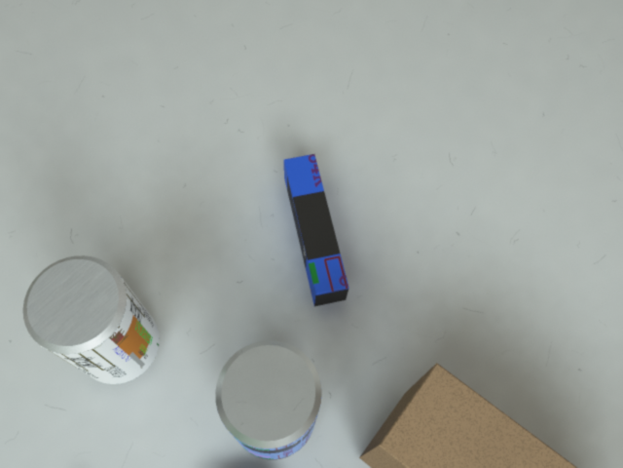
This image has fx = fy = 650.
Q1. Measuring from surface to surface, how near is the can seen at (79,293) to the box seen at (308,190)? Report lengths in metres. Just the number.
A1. 0.13

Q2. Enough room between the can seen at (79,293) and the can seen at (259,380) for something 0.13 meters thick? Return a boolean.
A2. False

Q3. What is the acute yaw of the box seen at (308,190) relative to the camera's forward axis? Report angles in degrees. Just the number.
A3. 17

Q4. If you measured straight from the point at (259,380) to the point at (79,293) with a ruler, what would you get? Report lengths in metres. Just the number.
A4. 0.13

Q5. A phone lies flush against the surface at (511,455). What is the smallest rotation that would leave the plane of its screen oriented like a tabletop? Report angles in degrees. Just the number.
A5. 0

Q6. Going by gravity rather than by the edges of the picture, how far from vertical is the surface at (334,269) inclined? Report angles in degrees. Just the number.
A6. 90

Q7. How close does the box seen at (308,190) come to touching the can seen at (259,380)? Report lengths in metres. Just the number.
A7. 0.06

